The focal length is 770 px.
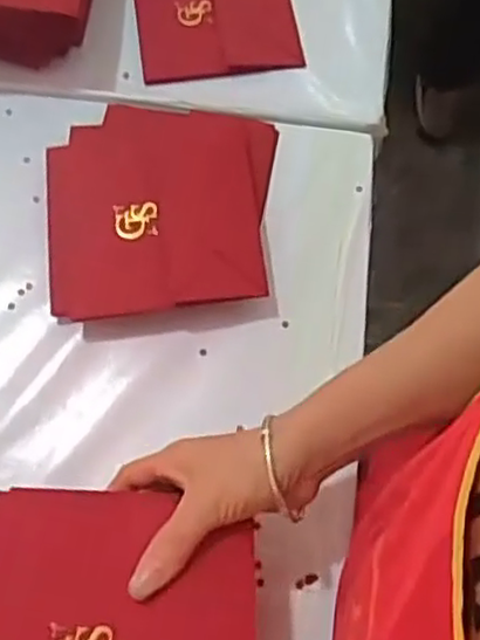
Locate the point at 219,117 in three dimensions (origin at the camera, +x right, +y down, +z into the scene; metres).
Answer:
(-0.016, -0.161, 0.599)

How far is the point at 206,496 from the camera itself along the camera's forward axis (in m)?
0.427

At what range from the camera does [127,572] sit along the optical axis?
1.389 ft

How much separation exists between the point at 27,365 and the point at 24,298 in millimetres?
51

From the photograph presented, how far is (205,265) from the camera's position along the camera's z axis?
53.7 cm

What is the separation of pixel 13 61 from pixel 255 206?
0.253 m

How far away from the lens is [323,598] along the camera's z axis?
49.4 centimetres

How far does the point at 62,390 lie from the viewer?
0.548m

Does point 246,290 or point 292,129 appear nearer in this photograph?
point 246,290

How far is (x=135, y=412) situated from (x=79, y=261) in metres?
0.118

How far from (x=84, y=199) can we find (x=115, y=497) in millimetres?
238

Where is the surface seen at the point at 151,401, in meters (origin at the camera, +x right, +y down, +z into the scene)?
(-0.062, 0.056, 0.548)

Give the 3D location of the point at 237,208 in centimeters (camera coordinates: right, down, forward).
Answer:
(-0.2, -8.2, 55.7)

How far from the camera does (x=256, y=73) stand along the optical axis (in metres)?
0.636

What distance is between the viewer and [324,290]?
58.6 cm

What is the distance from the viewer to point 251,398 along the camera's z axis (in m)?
0.553

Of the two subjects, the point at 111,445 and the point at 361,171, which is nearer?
the point at 111,445

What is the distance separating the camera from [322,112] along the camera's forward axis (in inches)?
25.07

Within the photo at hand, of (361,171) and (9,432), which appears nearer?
(9,432)

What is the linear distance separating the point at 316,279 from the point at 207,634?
269 mm

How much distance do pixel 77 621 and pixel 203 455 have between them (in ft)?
0.342
